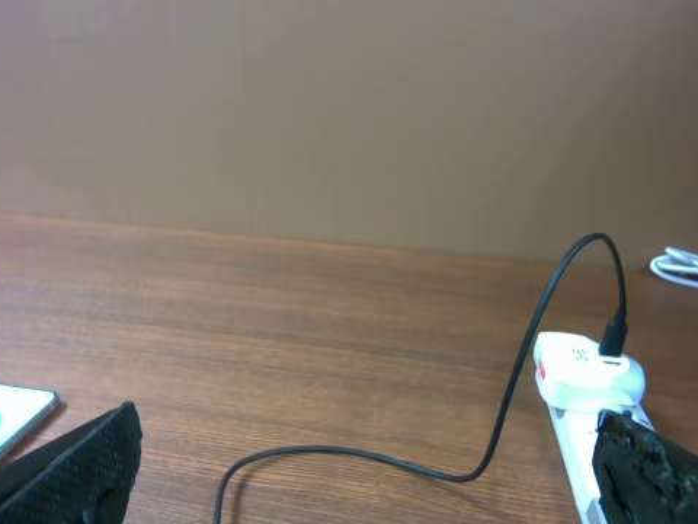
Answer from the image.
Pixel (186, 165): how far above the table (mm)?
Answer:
roughly 93 millimetres
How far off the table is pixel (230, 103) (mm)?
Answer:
roughly 176 millimetres
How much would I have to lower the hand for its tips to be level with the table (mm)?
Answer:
roughly 187 millimetres
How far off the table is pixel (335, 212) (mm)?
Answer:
roughly 44 millimetres
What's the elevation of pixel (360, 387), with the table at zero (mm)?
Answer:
roughly 0 millimetres
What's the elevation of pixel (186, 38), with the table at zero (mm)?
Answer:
roughly 248 millimetres
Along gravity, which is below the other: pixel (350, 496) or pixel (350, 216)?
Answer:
pixel (350, 496)
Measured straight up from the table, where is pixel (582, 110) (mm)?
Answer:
roughly 198 millimetres
